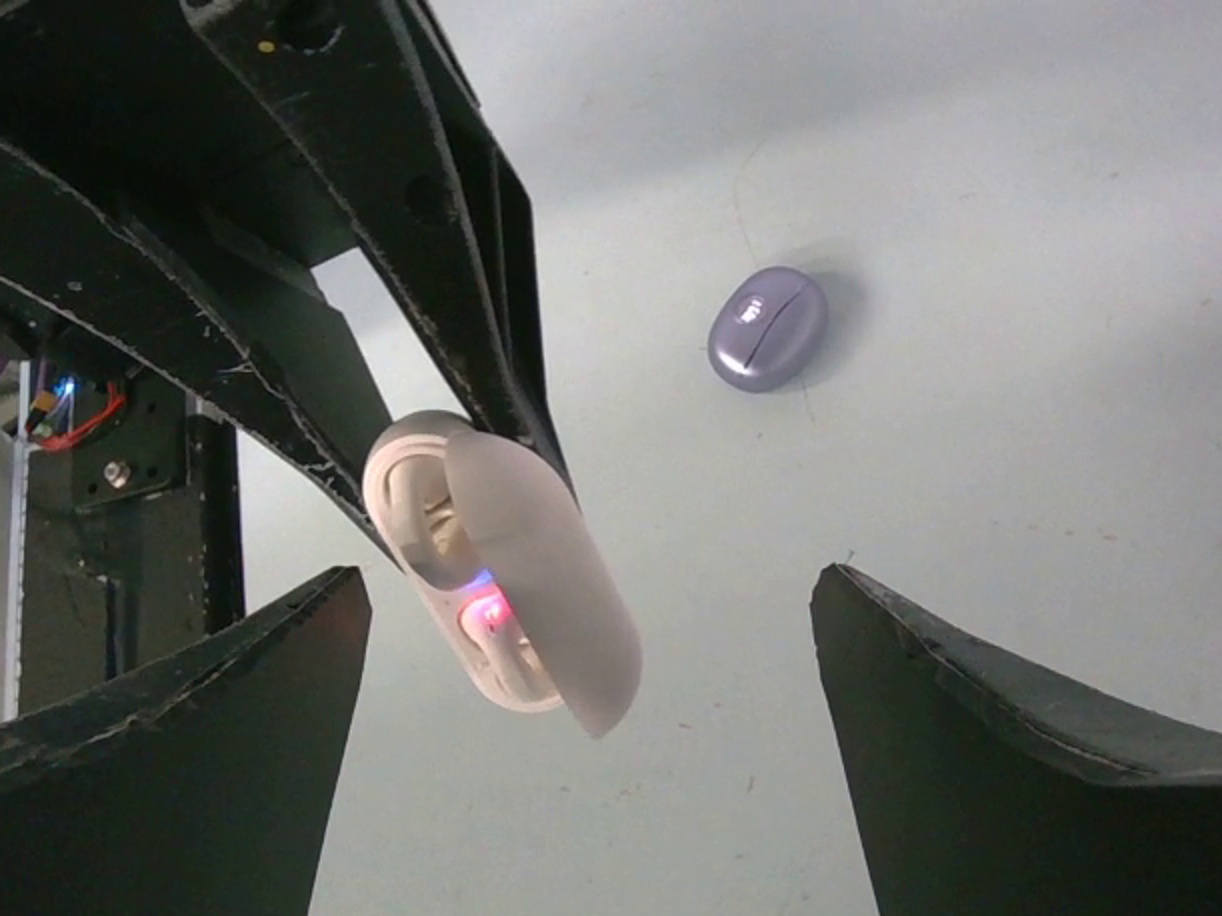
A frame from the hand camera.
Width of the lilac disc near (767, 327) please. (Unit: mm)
Maybe 48 mm.
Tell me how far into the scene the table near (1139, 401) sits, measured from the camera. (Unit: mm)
I'd estimate 384 mm.
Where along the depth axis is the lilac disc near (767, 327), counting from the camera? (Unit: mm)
Roughly 406 mm.
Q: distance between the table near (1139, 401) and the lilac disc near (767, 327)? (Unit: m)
roughly 0.169 m
